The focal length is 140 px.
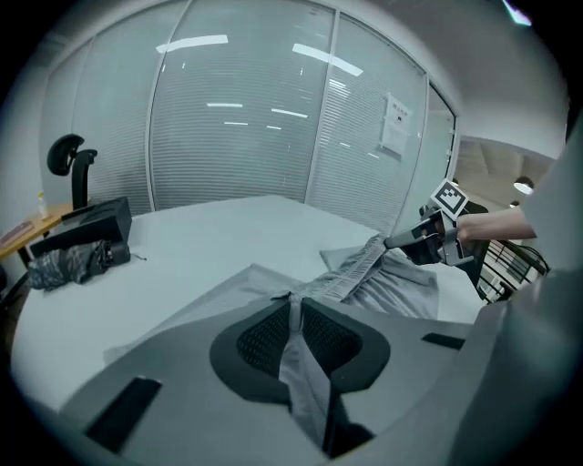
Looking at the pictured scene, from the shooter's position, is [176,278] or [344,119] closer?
[176,278]

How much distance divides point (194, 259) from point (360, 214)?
1196 mm

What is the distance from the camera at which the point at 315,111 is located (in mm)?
686

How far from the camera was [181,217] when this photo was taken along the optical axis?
368 mm

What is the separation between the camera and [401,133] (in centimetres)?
83.3

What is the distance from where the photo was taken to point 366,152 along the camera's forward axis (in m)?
0.870

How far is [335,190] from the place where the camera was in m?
0.963

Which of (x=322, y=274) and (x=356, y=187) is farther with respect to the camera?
(x=356, y=187)

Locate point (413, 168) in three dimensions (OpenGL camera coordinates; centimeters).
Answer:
(118.2, 61.9, -102.0)

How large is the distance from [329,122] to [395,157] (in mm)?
684

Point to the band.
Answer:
(356, 268)

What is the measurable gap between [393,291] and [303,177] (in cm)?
82.4

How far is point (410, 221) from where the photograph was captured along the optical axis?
1.339 meters

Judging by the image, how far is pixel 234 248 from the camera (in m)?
0.276

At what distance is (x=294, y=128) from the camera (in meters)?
0.718

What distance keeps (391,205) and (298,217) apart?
115.6 centimetres

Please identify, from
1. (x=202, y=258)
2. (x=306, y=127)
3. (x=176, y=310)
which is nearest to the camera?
(x=176, y=310)

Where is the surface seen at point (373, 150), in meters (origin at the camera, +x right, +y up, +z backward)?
(0.614, 0.621, -0.871)
